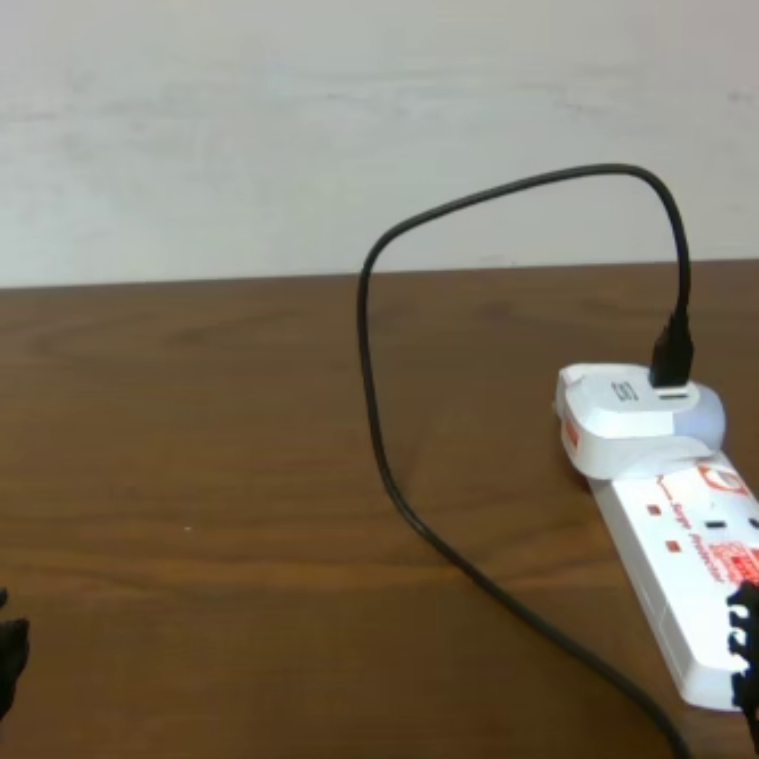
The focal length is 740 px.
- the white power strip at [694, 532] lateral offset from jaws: 0.135 meters to the right
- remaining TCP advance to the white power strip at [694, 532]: 0.174 meters
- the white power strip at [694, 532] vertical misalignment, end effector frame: 0.107 meters down
